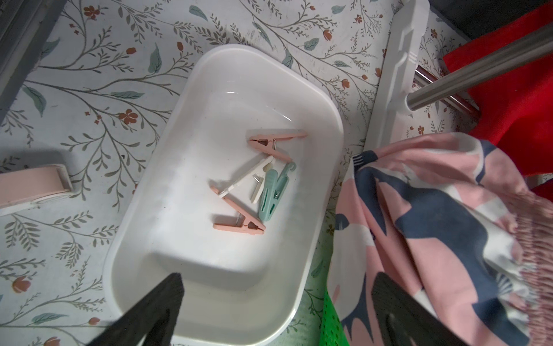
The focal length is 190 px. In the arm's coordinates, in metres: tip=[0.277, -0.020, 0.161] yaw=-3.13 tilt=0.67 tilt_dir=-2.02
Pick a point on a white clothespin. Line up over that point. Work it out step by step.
White clothespin: at (256, 173)
Spot straight below the gripper: (236, 233)
Error right in the image ≈ 0.022 m
Error up in the image ≈ 0.067 m
Image right, in the arm's axes = (cos(yaw), sin(yaw)) = (cos(-3.13), sin(-3.13)) = (-1.000, -0.012)
Image up, in the arm's axes = (-sin(yaw), cos(yaw)) = (0.012, -1.000)
Move = error right × image right + error up × image up = 0.022 × (-1.000, -0.012) + 0.067 × (0.012, -1.000) = (-0.021, -0.067) m
Target = tip + move = (0.277, -0.020) + (-0.021, -0.067) = (0.256, -0.087) m
Distance to move = √((-0.021)² + (-0.067)²) = 0.070 m
Lined up already (within 0.02 m)? 0.070 ≥ 0.02, so no
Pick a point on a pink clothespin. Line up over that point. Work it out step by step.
Pink clothespin: at (263, 142)
Spot straight below the gripper: (236, 233)
Error right in the image ≈ 0.030 m
Error up in the image ≈ 0.104 m
Image right, in the arm's axes = (cos(yaw), sin(yaw)) = (cos(-3.13), sin(-3.13)) = (-1.000, -0.012)
Image up, in the arm's axes = (-sin(yaw), cos(yaw)) = (0.012, -1.000)
Move = error right × image right + error up × image up = 0.030 × (-1.000, -0.012) + 0.104 × (0.012, -1.000) = (-0.029, -0.104) m
Target = tip + move = (0.277, -0.020) + (-0.029, -0.104) = (0.248, -0.124) m
Distance to move = √((-0.029)² + (-0.104)²) = 0.108 m
Lined up already (within 0.02 m)? 0.108 ≥ 0.02, so no
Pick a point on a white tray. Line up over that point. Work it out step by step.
White tray: at (244, 96)
Spot straight below the gripper: (236, 233)
Error right in the image ≈ 0.006 m
Error up in the image ≈ 0.154 m
Image right, in the arm's axes = (cos(yaw), sin(yaw)) = (cos(-3.13), sin(-3.13)) = (-1.000, -0.012)
Image up, in the arm's axes = (-sin(yaw), cos(yaw)) = (0.012, -1.000)
Move = error right × image right + error up × image up = 0.006 × (-1.000, -0.012) + 0.154 × (0.012, -1.000) = (-0.004, -0.154) m
Target = tip + move = (0.277, -0.020) + (-0.004, -0.154) = (0.273, -0.174) m
Distance to move = √((-0.004)² + (-0.154)²) = 0.154 m
Lined up already (within 0.02 m)? 0.154 ≥ 0.02, so no
